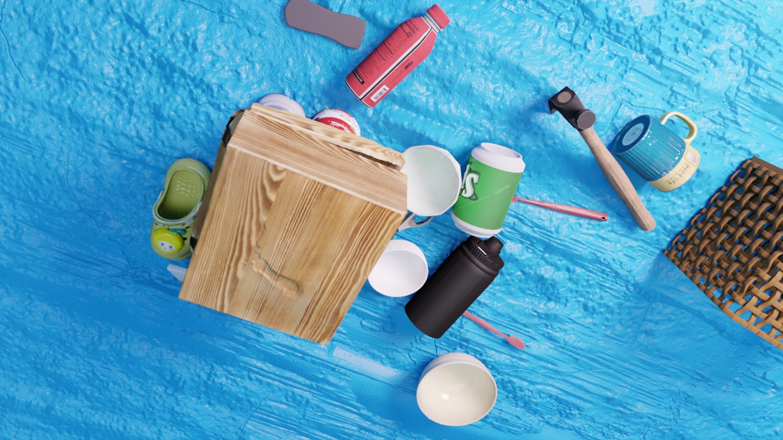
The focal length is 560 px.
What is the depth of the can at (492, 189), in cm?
91.7
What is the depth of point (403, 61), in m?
0.81
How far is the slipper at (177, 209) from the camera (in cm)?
93.8
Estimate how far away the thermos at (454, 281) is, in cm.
98.4
